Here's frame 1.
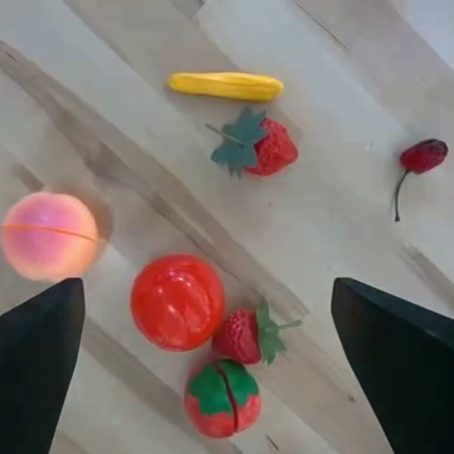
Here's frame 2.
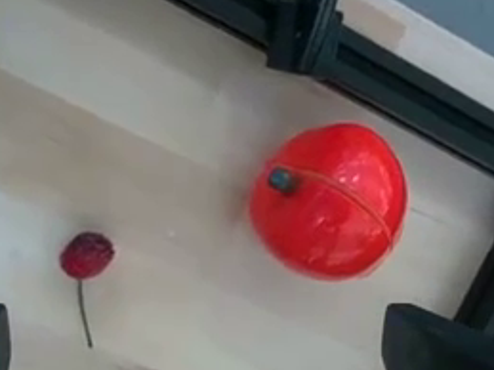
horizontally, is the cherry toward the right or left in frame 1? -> Right.
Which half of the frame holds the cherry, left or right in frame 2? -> Left.
